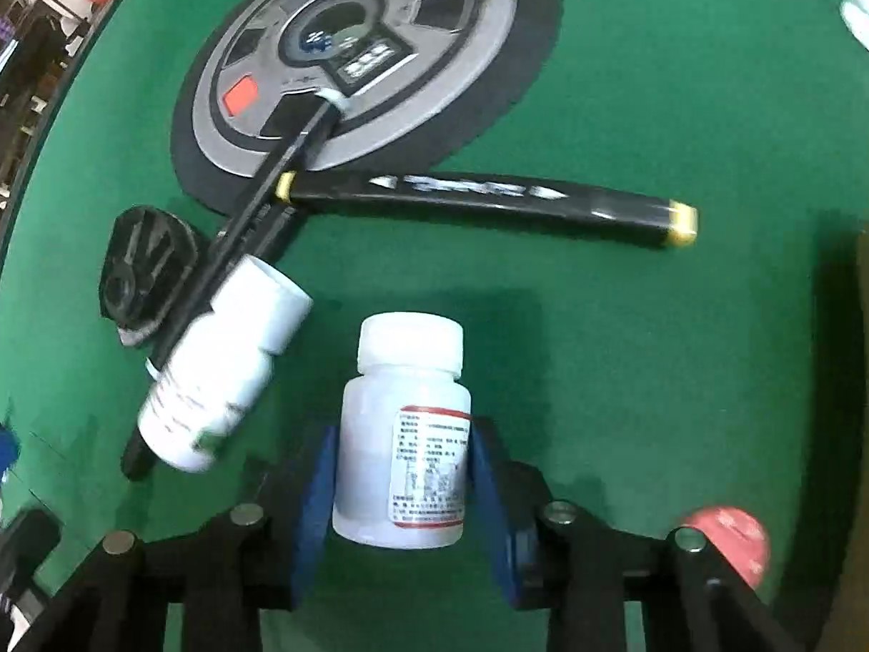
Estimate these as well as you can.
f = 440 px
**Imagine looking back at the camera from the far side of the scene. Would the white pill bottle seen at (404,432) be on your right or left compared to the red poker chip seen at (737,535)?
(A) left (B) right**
B

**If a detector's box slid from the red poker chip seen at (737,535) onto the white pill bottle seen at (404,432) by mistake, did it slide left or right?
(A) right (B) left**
B

